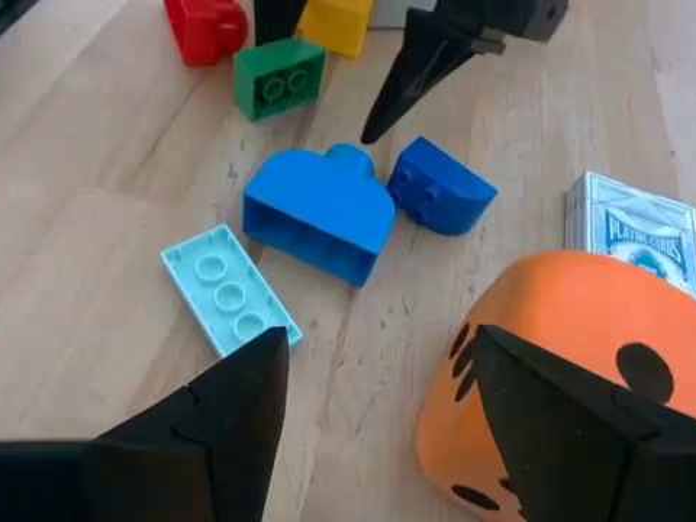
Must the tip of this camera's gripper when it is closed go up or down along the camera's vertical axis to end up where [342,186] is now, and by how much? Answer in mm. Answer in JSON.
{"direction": "up", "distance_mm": 52}

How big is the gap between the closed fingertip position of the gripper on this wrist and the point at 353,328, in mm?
101

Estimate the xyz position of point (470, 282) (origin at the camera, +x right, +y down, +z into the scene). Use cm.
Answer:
(6.1, 1.1, 23.6)

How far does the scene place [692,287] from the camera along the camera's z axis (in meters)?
0.237

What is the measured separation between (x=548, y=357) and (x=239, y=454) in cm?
5.7

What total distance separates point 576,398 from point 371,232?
137 millimetres

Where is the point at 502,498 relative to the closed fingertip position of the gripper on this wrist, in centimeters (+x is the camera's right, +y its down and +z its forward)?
(4.0, 5.4, 3.4)

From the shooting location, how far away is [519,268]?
16.4 centimetres

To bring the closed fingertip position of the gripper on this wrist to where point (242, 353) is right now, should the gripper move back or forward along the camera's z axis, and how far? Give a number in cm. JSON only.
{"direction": "back", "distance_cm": 2.1}

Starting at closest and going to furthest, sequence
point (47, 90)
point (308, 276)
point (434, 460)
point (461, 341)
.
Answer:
1. point (434, 460)
2. point (461, 341)
3. point (308, 276)
4. point (47, 90)

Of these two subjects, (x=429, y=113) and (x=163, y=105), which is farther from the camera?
(x=429, y=113)

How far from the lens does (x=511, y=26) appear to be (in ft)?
0.572

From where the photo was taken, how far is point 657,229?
25.3 cm

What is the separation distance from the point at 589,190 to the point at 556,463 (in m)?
0.223

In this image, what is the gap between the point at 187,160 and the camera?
239mm

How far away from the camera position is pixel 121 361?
0.182 m

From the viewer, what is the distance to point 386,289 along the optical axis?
8.82 inches

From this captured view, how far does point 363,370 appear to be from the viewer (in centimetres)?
20.1

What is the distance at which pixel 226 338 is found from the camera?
0.602 ft

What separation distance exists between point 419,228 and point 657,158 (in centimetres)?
19.1

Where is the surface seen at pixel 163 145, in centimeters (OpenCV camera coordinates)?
(-9.6, -6.0, 24.1)

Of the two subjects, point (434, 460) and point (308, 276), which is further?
point (308, 276)

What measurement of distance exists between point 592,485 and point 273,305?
146mm

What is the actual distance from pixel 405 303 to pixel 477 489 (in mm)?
92

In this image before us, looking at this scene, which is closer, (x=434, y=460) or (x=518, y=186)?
(x=434, y=460)

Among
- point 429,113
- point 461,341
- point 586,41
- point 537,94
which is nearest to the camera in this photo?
point 461,341

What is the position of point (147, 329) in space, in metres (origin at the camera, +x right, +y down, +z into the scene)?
(-0.083, 0.029, 0.191)
